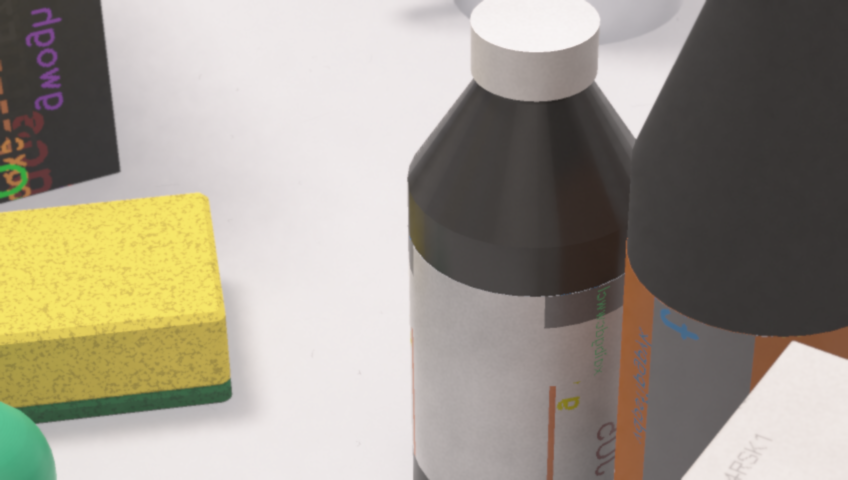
> If I'm looking through this camera, how far away is the bottle @ (x=520, y=256), in mm? Tell me briefly.
479 mm, roughly.
> What's the as-the-crow-flies distance from the spot at pixel (x=616, y=267) to the bottle @ (x=520, y=256), in mm? Tell me briefly.
Estimated: 25 mm.
> camera to the spot at pixel (x=616, y=267) distance pls
Measure in mm. Tell me briefly.
About 489 mm from the camera.
> Depth reading at the spot at pixel (x=99, y=115), in mm? Tell me briefly.
Depth: 670 mm.
> What's the depth to the spot at pixel (x=621, y=423), in mm? Answer in a sentence.
The camera is 468 mm from the spot at pixel (x=621, y=423).
> I'd like the distance from the camera to the spot at pixel (x=629, y=103). Measure in mm. Tell me briefly.
About 718 mm from the camera.
